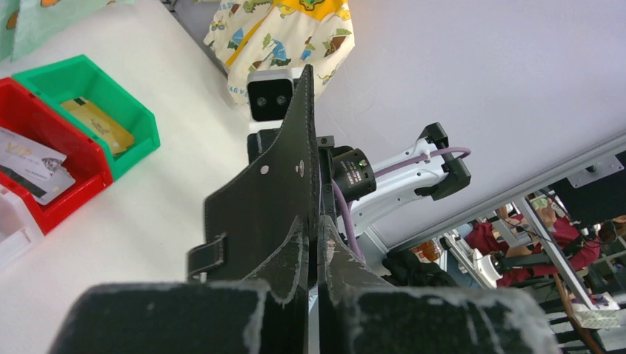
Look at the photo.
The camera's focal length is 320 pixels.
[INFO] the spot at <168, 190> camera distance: 59.5 centimeters
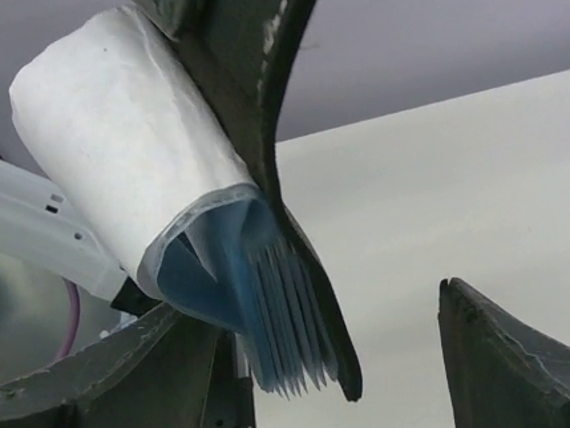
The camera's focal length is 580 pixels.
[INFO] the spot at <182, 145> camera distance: 11.2 centimeters
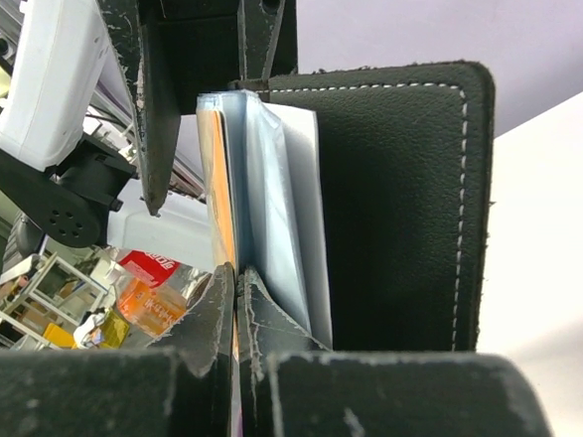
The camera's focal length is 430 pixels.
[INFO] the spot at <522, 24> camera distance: 55.8 centimeters
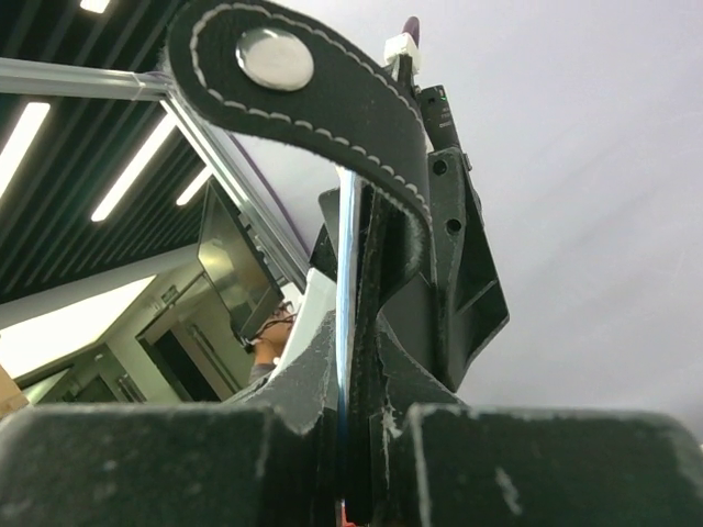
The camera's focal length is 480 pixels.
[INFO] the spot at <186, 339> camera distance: 461.6 centimeters
